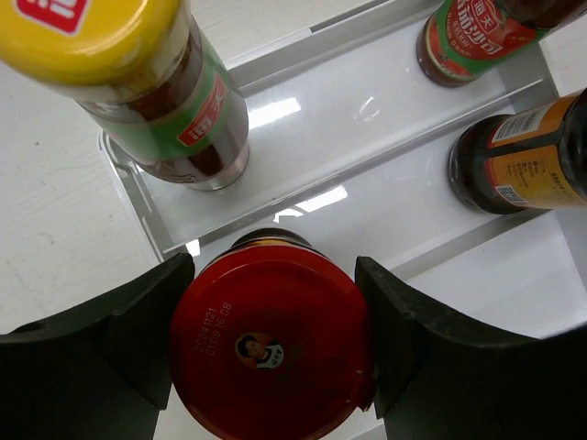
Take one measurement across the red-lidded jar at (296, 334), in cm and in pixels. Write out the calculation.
Actual size ~ 6.2 cm
Endpoints: (170, 334), (371, 334)
Apparent size = 371 - 170 = 201 px
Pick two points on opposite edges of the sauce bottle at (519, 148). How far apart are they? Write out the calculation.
Actual size ~ 5.3 cm
Endpoints: (516, 115), (525, 208)
Apparent size = sqrt((525 - 516)**2 + (208 - 115)**2) = 93 px
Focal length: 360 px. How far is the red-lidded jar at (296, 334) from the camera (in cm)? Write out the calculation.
Distance = focal length * actual size / apparent size = 360 * 6.2 / 201 = 11.1 cm
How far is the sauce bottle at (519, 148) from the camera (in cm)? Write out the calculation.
Distance = focal length * actual size / apparent size = 360 * 5.3 / 93 = 20.5 cm
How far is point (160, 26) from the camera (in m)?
0.056
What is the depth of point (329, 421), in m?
0.114
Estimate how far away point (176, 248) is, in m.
0.238
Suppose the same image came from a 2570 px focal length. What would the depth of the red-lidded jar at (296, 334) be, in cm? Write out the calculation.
Distance = focal length * actual size / apparent size = 2570 * 6.2 / 201 = 79.3 cm
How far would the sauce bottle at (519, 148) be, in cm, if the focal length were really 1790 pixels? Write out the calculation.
Distance = focal length * actual size / apparent size = 1790 * 5.3 / 93 = 102.0 cm
